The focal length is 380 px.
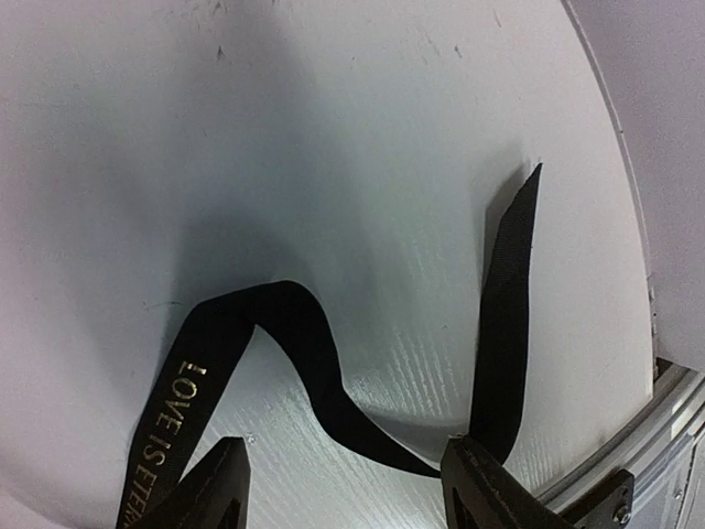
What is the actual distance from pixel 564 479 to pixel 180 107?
27.5 cm

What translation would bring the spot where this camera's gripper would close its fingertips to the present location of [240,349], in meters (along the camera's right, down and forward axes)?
(-0.040, -0.021, 0.038)

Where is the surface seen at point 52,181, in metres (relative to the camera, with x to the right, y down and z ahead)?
(-0.109, -0.031, 0.110)

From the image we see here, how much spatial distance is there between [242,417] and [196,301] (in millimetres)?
49

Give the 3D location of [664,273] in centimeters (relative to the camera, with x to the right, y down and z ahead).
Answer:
(20.4, 0.5, 18.3)

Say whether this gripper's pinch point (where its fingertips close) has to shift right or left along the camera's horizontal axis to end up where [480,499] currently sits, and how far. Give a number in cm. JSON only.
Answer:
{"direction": "right", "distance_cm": 2.5}

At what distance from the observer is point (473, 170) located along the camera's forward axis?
142mm

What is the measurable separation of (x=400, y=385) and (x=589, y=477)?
157 mm

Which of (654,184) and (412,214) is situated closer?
(412,214)

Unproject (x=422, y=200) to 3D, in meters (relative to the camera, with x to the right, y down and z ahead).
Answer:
(0.029, -0.024, 0.139)

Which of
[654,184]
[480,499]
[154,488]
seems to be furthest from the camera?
[654,184]

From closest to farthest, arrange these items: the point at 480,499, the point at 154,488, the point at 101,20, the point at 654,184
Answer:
1. the point at 480,499
2. the point at 101,20
3. the point at 154,488
4. the point at 654,184

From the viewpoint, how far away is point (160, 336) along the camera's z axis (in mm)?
126

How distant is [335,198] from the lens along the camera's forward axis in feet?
0.44

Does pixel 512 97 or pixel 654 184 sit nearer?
pixel 512 97

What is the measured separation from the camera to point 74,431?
0.12m

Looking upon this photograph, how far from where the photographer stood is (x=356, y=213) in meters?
0.14

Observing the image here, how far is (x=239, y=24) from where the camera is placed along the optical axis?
0.12 metres

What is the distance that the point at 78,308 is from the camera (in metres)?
0.12

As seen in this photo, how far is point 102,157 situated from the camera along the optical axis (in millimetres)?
114

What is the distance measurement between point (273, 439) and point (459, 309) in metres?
0.09

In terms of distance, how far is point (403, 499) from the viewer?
157mm

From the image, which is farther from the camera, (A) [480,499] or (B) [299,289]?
(B) [299,289]

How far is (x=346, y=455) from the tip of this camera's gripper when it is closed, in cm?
6.1

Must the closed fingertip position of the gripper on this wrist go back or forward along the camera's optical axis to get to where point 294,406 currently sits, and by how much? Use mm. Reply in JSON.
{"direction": "forward", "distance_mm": 45}

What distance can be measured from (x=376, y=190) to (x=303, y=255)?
0.04 meters

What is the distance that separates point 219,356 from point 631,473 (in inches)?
10.14
